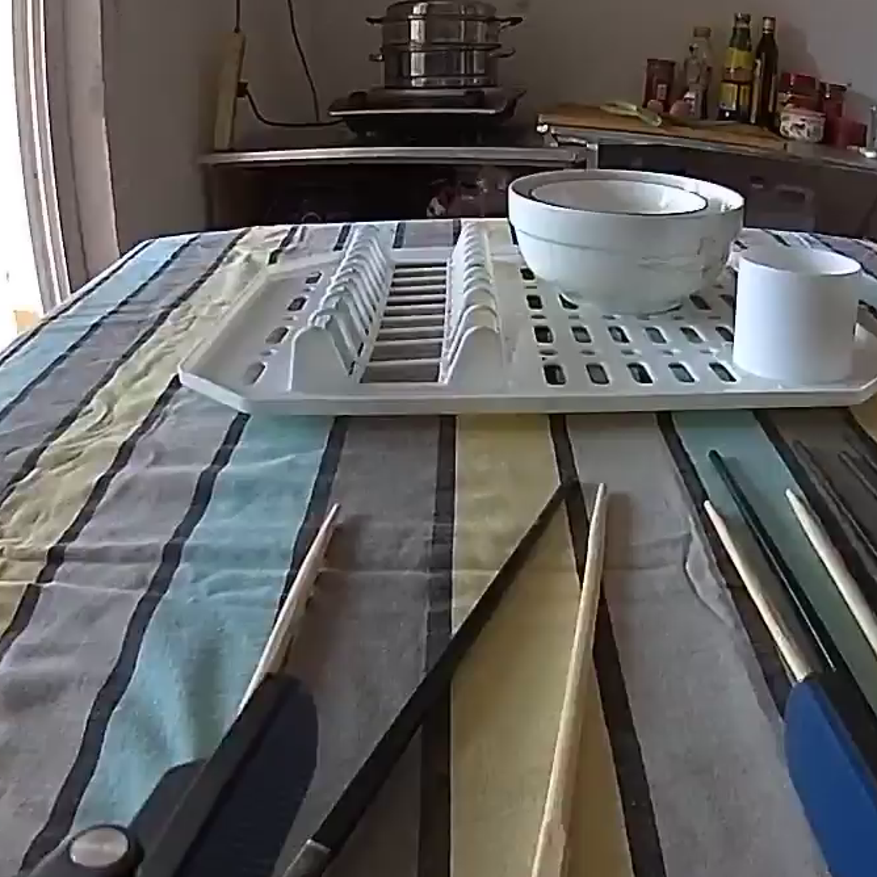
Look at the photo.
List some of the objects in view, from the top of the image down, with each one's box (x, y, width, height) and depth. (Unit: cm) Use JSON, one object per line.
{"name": "white bowl", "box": [509, 169, 235, 145], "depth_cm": 45.8}
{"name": "white cup", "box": [733, 242, 128, 144], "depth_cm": 39.3}

